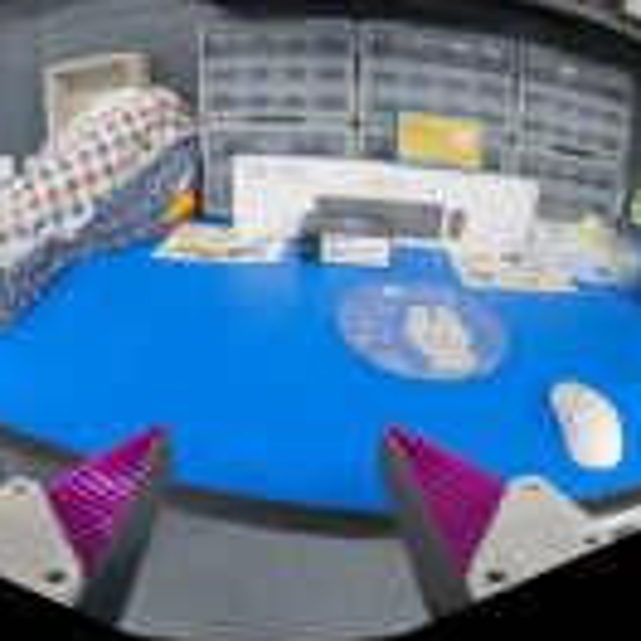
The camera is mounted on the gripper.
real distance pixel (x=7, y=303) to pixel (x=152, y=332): 21 cm.
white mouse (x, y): (x=590, y=424)
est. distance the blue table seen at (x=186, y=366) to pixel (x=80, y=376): 12 cm.
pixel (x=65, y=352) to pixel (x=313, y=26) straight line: 62 cm.
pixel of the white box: (x=390, y=201)
